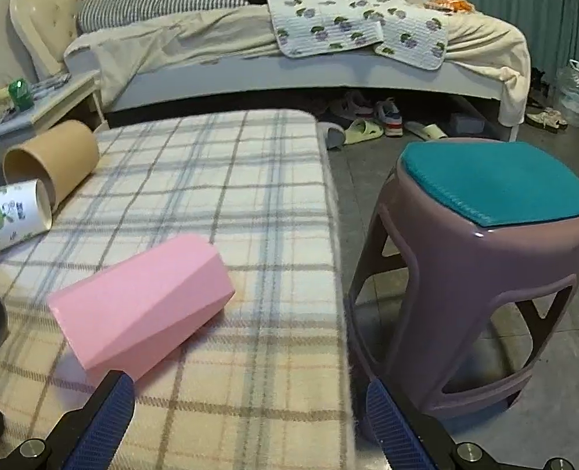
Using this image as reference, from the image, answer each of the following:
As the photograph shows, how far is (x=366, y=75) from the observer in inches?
50.18

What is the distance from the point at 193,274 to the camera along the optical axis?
183 millimetres

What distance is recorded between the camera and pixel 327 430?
15.9 cm

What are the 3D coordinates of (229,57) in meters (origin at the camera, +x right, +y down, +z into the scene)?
(-0.209, -0.679, 1.228)

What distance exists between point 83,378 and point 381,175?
4.064 feet

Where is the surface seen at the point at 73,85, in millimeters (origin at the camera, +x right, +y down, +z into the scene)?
(-744, -568, 1033)

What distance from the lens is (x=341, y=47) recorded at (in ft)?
3.938

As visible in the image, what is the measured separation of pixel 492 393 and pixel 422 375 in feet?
0.611

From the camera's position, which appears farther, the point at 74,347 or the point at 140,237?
the point at 140,237

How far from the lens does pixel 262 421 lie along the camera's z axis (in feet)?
0.537

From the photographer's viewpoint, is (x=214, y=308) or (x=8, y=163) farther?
(x=8, y=163)

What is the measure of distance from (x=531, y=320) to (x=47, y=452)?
0.797 meters

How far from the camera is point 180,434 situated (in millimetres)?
158

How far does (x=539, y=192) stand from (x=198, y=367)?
18.18 inches

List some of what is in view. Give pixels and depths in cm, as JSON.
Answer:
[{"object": "bed", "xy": [310, 75], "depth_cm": 128.0}]

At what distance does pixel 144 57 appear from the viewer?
1.222 meters

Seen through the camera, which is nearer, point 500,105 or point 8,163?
point 8,163

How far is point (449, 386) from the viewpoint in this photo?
0.667m
